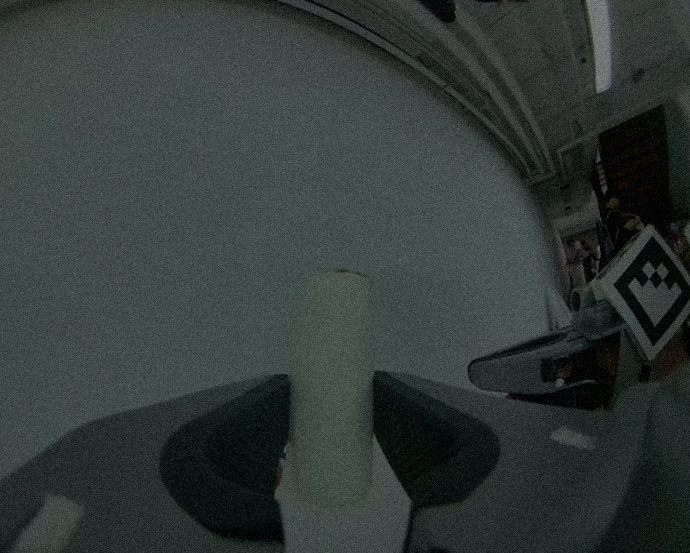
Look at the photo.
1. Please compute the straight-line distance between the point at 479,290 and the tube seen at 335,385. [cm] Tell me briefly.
It's about 87.3 cm.
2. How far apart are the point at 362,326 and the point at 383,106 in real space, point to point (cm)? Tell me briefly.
The distance is about 90.3 cm.
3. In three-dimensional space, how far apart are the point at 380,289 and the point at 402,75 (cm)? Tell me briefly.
About 124.1 cm, straight-line.
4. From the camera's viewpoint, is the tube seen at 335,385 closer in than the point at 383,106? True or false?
True
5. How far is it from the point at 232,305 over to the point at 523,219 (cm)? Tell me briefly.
Estimated: 231.1 cm.
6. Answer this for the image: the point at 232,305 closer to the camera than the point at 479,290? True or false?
True
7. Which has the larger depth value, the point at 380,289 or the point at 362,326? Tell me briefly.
the point at 380,289
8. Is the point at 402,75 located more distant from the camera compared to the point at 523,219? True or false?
False
